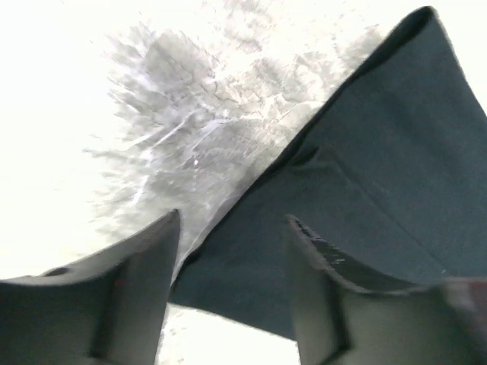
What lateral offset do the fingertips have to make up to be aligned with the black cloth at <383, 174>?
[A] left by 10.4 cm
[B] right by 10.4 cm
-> B
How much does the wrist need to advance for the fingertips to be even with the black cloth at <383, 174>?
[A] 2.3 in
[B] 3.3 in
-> A
